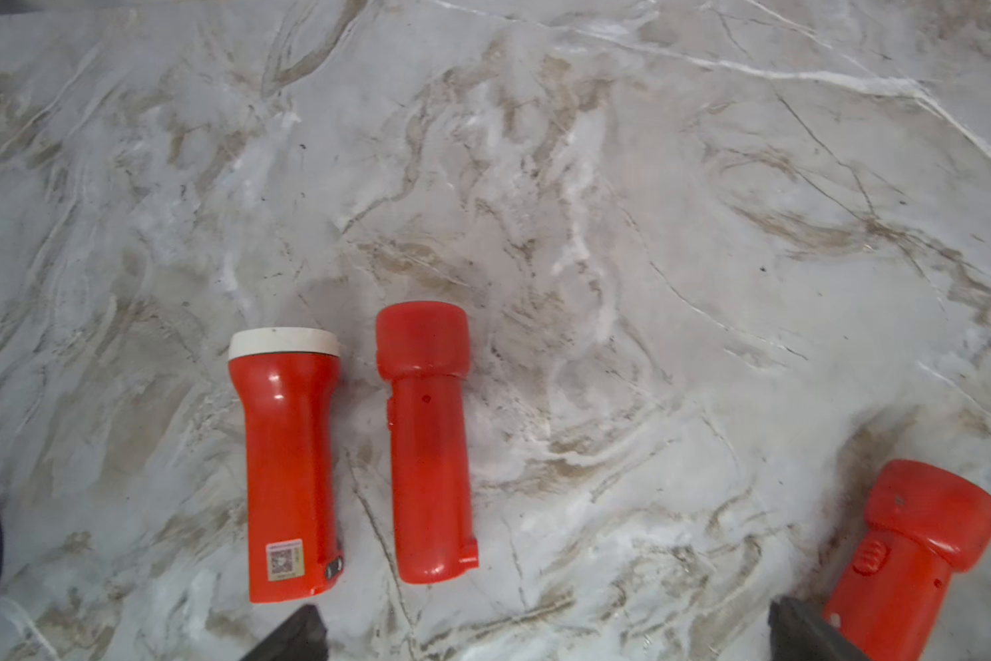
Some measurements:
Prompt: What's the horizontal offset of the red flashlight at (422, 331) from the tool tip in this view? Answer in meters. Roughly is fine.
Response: Left: 0.06 meters.

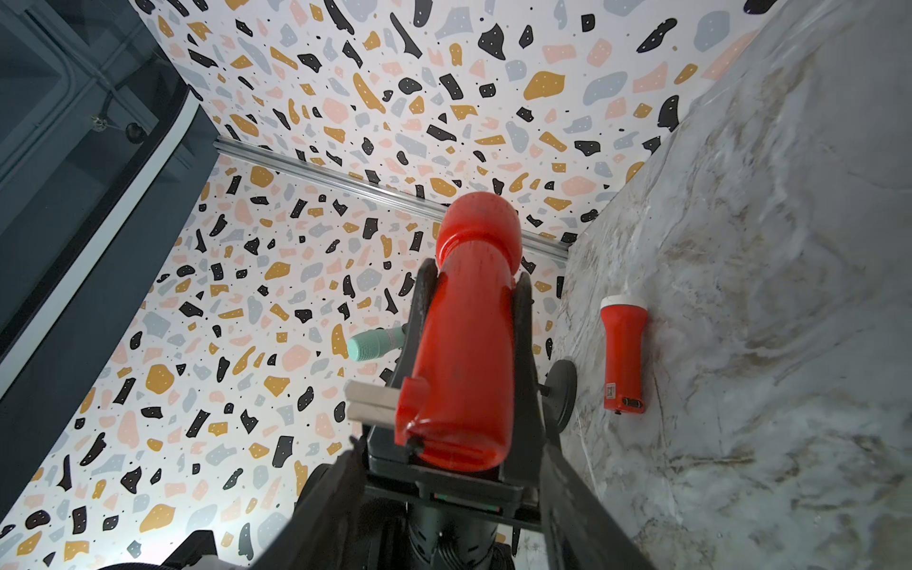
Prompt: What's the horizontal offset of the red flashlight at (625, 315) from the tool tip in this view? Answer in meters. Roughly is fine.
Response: Right: 0.19 meters.

